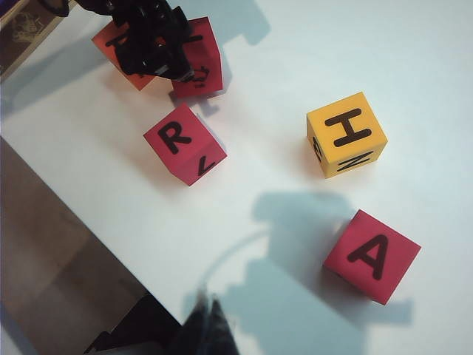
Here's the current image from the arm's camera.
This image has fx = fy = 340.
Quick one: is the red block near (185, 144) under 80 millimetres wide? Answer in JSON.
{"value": true}
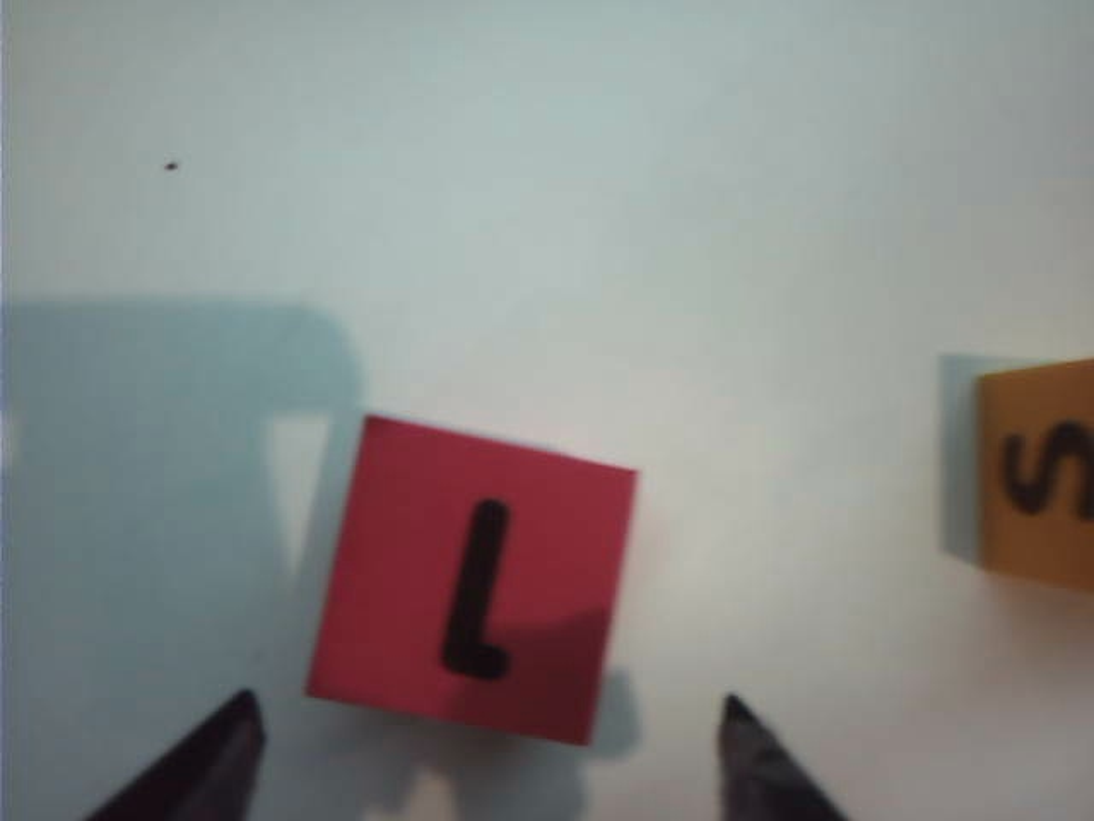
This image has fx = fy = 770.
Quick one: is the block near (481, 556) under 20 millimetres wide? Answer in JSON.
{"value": false}
